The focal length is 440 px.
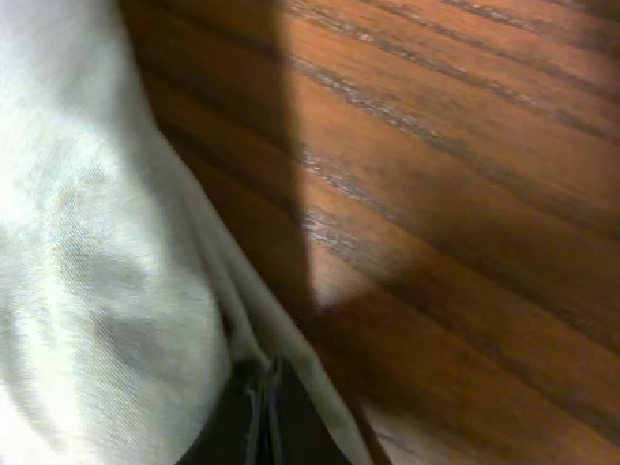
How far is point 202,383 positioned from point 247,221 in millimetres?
42

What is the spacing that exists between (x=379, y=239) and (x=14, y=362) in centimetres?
10.9

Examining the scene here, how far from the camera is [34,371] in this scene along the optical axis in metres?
0.12

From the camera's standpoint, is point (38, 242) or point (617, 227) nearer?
point (617, 227)

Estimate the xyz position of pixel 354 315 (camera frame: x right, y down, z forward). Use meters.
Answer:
(0.010, 0.020, 0.107)

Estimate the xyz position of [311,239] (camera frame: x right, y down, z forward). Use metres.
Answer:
(0.000, 0.002, 0.109)

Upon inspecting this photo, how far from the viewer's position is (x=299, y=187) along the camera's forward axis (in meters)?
0.11

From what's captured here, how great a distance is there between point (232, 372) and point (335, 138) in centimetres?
6.3

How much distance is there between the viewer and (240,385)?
78mm

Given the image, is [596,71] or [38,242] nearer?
[596,71]

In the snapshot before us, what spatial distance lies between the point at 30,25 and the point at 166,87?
0.04 m

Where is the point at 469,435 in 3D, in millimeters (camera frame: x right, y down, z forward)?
(35, 45, 103)

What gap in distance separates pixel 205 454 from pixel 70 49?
111 mm

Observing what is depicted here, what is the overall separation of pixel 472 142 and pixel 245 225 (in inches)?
2.20

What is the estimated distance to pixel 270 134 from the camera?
11.0cm

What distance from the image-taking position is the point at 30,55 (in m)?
0.12

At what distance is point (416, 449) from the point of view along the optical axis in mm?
105

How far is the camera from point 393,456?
10.6 centimetres

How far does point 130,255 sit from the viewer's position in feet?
0.36

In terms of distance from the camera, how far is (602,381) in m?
0.10
